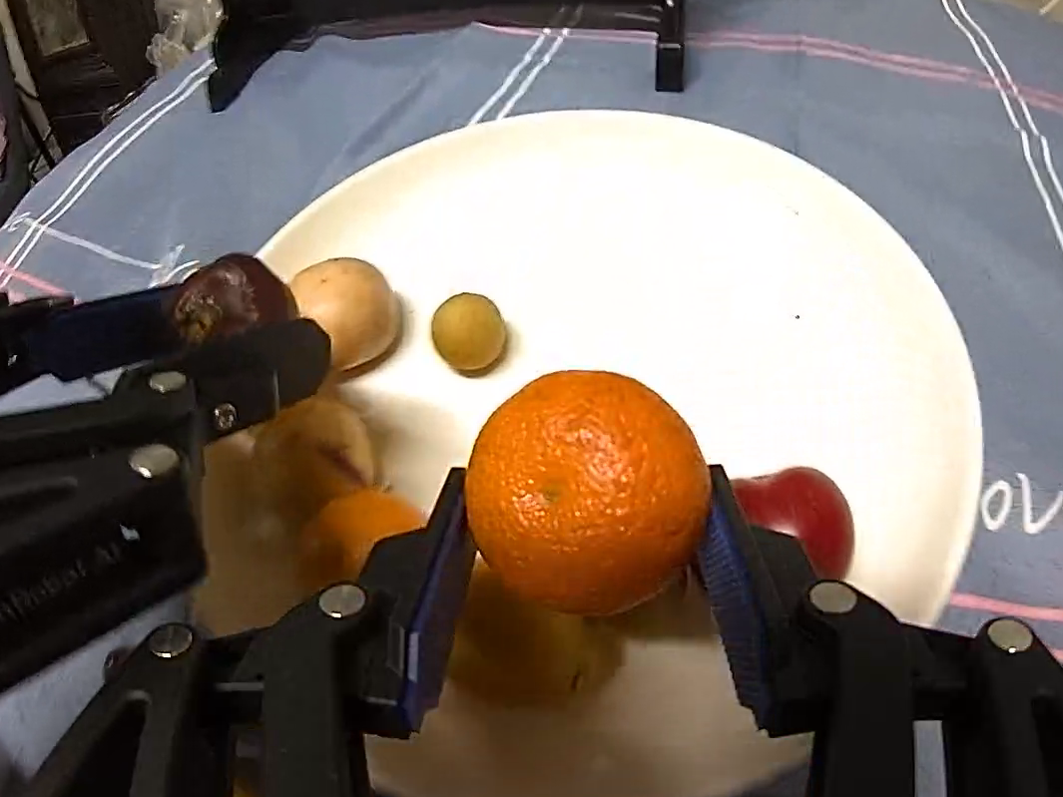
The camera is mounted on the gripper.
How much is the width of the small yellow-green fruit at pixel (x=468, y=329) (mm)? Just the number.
25
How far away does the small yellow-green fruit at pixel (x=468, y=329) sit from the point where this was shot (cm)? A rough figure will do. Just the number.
19
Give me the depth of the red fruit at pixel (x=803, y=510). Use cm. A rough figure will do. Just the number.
13
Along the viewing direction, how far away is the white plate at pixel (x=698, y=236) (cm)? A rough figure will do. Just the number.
24
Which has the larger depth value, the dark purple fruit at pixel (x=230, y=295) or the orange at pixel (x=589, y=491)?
dark purple fruit
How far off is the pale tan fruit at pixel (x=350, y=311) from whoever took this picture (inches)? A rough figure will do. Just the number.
8
